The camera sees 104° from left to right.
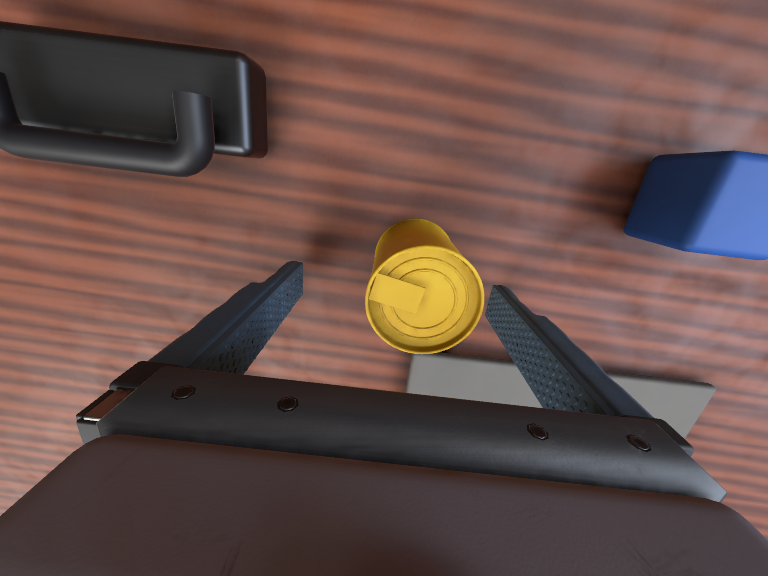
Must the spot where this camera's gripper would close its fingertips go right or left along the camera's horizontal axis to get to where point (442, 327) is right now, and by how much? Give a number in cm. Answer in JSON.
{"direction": "right", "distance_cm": 2.1}

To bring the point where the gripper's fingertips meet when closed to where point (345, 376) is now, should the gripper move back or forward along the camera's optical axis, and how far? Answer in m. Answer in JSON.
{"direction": "forward", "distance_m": 0.046}

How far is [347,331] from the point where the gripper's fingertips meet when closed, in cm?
5.8

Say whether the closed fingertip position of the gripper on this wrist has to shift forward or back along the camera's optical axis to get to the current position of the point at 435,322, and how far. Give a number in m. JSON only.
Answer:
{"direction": "back", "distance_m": 0.060}

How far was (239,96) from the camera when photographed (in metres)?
0.155

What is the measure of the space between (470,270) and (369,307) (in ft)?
0.164

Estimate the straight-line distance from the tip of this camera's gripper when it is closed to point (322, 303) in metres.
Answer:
0.061

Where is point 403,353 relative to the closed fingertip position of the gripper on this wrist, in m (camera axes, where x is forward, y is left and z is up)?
(0.036, -0.007, -0.052)

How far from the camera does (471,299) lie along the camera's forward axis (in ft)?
0.468

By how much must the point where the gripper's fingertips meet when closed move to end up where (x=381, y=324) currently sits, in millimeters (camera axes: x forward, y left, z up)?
(-59, 10, -17)

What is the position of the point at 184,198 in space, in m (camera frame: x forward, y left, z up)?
(0.204, 0.136, 0.061)

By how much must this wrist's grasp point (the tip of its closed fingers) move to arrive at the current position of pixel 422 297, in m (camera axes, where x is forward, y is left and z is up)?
(-0.065, -0.010, -0.004)

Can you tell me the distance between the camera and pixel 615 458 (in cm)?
6.6

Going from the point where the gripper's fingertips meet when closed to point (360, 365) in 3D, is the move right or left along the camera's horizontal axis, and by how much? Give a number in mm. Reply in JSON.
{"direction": "left", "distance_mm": 28}

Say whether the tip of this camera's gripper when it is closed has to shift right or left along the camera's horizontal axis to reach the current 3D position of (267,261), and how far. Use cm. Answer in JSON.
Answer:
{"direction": "left", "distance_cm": 9.3}

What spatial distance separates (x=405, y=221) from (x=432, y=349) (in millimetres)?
91

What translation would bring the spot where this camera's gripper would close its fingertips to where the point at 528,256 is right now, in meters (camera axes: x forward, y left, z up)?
(0.003, -0.093, 0.023)

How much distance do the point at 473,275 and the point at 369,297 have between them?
4.9cm

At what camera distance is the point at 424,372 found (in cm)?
23.6

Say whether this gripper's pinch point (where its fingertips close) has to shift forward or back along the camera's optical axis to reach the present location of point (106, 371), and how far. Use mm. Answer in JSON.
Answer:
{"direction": "forward", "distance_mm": 52}
